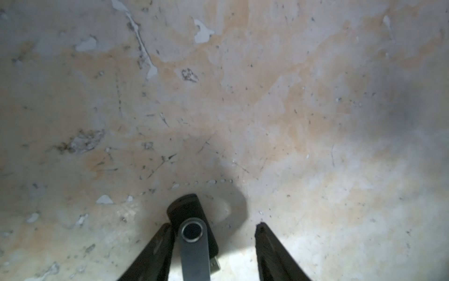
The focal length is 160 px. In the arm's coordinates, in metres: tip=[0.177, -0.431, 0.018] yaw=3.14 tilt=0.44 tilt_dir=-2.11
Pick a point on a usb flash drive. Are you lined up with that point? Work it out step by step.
Usb flash drive: at (186, 208)
Spot straight below the gripper: (216, 224)
Offset right in the picture ~ -0.018 m
Offset up in the picture ~ 0.015 m
Picture right, in the arm's axes = (cos(yaw), sin(yaw)) = (cos(3.14), sin(3.14)) = (-1.000, 0.002)
Picture up, in the arm's axes = (-sin(yaw), cos(yaw)) = (-0.002, -1.000)
Move = offset right * picture right + offset up * picture up = -0.018 * (-1.000, 0.002) + 0.015 * (-0.002, -1.000) = (0.018, -0.015) m
Goal = tip + move = (0.177, -0.431) + (0.018, -0.015) = (0.195, -0.446) m
Distance to move = sqrt(0.018**2 + (-0.015)**2) = 0.023 m
Lined up (within 0.02 m)? 0.023 >= 0.02, so no
